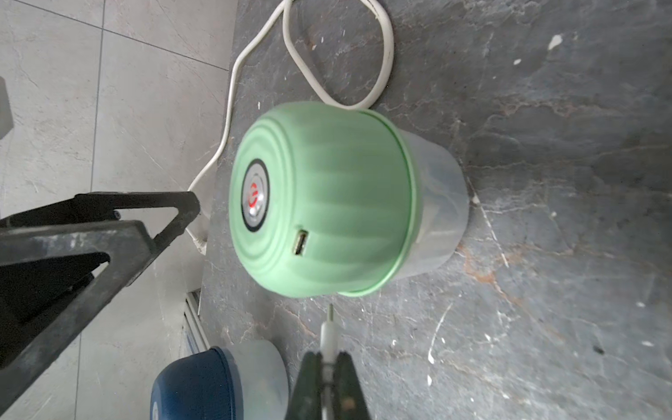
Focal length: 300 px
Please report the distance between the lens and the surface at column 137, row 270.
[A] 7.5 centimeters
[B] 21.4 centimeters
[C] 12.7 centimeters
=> [C] 12.7 centimeters
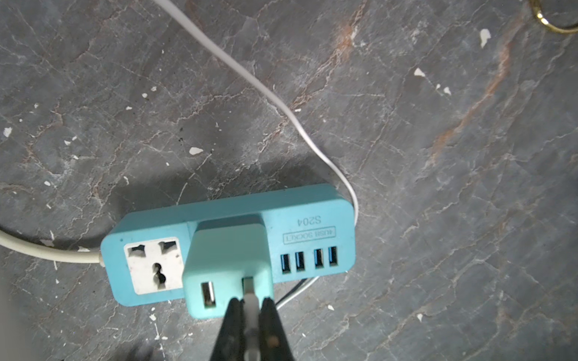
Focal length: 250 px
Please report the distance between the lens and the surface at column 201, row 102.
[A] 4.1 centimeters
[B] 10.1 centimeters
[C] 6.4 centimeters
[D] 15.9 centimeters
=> [D] 15.9 centimeters
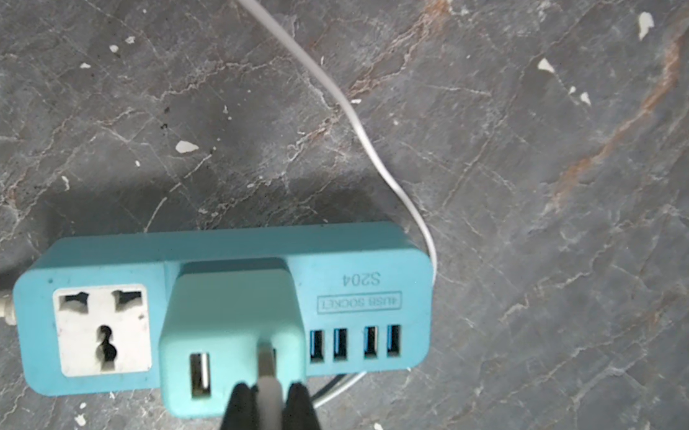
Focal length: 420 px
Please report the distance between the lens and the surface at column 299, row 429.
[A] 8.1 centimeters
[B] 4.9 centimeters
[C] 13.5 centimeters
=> [A] 8.1 centimeters
